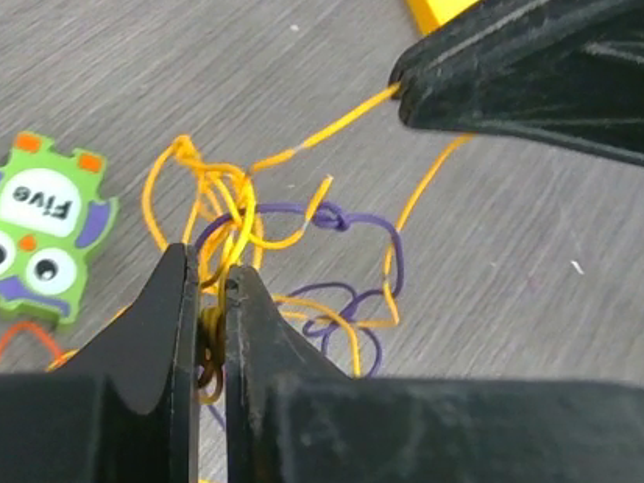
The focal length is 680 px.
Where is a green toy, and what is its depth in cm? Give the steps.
Pixel: (42, 215)
Opposite edges: (8, 313), (58, 153)
Size in the image = √((58 − 8)² + (313 − 153)²) = 168 px
Physical size ≈ 6.5 cm
Distance from the camera = focal length × physical size / size in the image = 680 × 6.5 / 168 = 26.3 cm
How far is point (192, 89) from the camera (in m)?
0.319
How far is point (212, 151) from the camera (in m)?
0.309
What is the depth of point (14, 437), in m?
0.033
